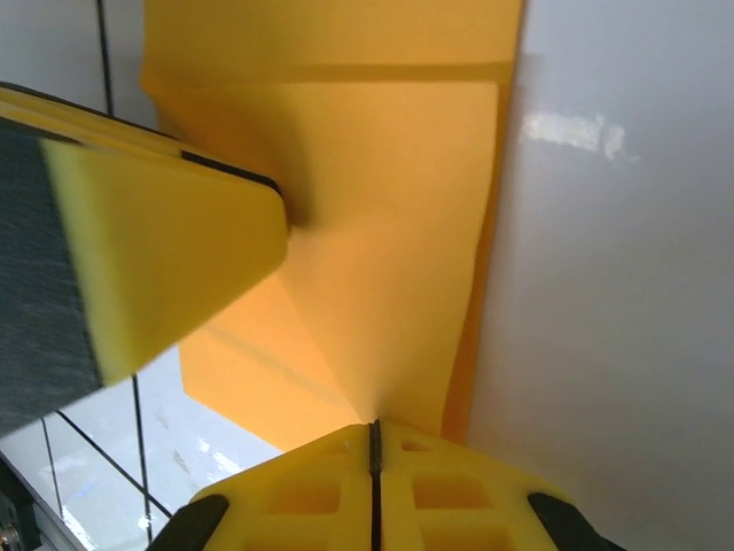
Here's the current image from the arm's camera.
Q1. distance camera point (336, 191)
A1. Roughly 9.3 centimetres from the viewpoint.

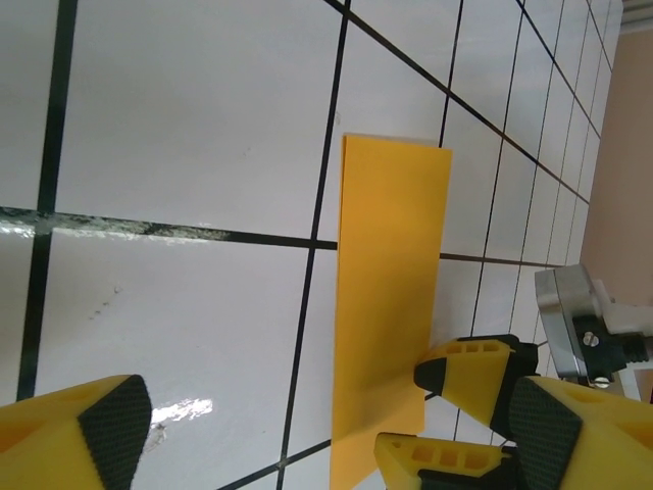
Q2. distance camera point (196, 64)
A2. Roughly 12.6 centimetres from the viewpoint.

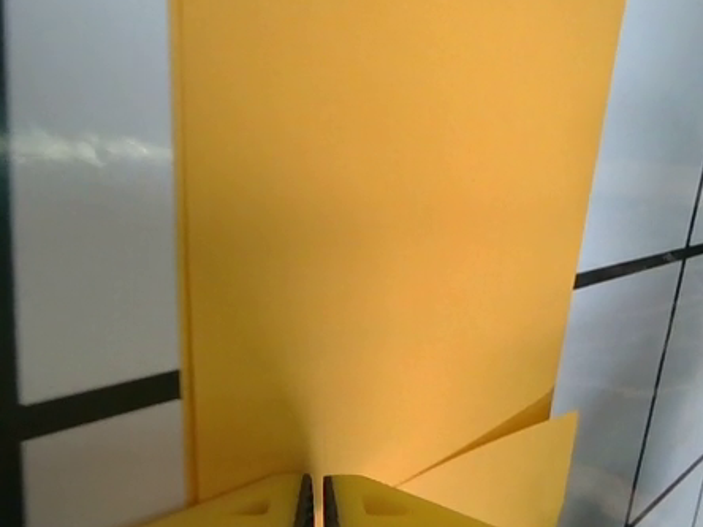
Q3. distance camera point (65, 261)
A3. Roughly 6.1 centimetres from the viewpoint.

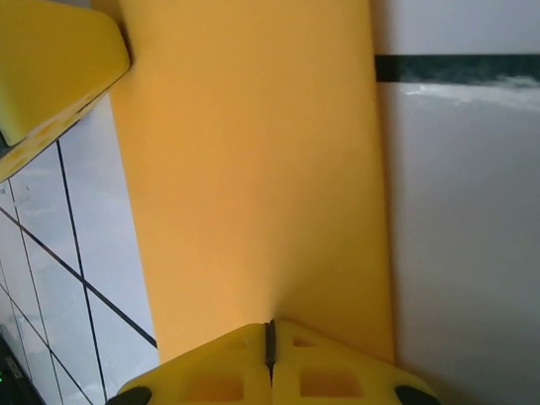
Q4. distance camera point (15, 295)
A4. Roughly 32.9 centimetres from the viewpoint.

